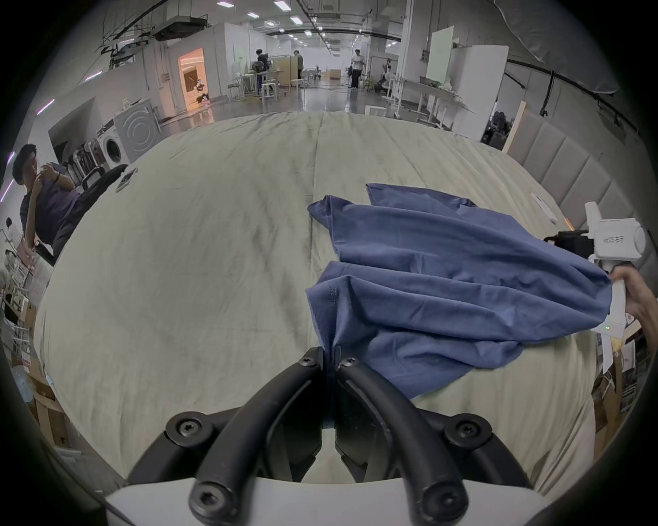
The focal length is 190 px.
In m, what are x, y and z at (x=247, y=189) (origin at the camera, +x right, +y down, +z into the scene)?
(-0.140, -0.128, 0.302)

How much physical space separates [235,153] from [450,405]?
604 mm

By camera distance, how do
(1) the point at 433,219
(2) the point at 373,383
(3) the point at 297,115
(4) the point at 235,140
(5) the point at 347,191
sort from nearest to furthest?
(2) the point at 373,383 → (1) the point at 433,219 → (5) the point at 347,191 → (4) the point at 235,140 → (3) the point at 297,115

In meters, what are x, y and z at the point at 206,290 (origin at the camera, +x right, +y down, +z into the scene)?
(-0.140, 0.031, 0.193)

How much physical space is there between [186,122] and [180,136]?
15.448ft

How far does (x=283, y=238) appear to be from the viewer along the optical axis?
9.42 inches

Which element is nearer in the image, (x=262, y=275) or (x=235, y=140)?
(x=262, y=275)

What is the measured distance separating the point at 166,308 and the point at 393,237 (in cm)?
29.4

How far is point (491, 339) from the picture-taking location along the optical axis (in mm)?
153

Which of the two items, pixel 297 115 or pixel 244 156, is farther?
pixel 297 115

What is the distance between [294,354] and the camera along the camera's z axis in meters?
0.163

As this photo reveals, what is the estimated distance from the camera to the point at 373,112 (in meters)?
2.346

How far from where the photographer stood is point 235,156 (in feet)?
1.270

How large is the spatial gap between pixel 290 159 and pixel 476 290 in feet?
1.316

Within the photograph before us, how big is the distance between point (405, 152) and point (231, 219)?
44.7cm

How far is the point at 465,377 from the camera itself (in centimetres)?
14.6

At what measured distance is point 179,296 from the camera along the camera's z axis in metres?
0.186

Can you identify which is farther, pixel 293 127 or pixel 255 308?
pixel 293 127

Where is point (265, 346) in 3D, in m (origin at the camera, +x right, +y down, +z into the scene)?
(-0.059, 0.077, 0.165)

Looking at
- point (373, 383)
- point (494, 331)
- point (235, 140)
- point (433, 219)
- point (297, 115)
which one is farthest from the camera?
point (297, 115)

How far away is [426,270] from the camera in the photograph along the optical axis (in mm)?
205

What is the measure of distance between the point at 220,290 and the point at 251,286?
0.038 m

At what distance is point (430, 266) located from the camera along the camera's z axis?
208 mm
